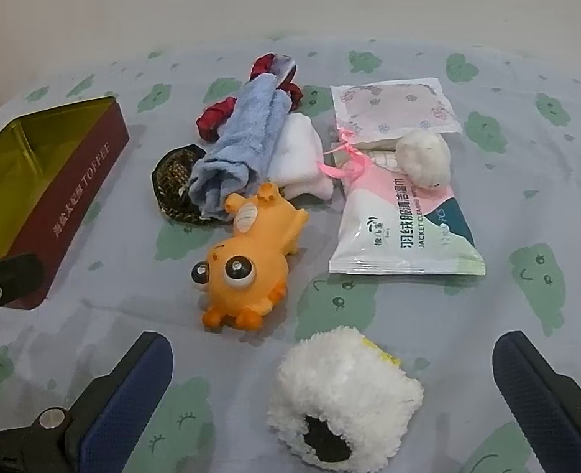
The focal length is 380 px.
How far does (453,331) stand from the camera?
7.91 inches

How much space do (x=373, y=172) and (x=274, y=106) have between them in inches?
3.67

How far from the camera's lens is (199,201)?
276mm

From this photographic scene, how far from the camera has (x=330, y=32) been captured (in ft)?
1.663

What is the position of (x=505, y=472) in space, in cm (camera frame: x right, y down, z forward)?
(10.1, 11.7, 13.9)

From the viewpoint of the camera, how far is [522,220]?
250 mm

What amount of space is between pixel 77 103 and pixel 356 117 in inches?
12.62

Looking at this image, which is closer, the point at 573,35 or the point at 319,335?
the point at 319,335

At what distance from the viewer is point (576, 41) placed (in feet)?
1.293

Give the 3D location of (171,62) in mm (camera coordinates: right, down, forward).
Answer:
(-192, -266, 533)

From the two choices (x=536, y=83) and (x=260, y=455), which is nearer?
(x=260, y=455)

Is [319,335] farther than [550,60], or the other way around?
[550,60]

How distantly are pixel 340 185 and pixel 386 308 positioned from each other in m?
0.116

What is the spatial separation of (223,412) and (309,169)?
0.167 meters

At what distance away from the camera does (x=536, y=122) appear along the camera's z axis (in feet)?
1.116

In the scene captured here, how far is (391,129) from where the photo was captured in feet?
0.899

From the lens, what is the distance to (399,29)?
0.477 meters

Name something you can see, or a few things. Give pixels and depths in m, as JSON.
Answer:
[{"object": "white fluffy roll", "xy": [345, 399], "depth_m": 0.147}]
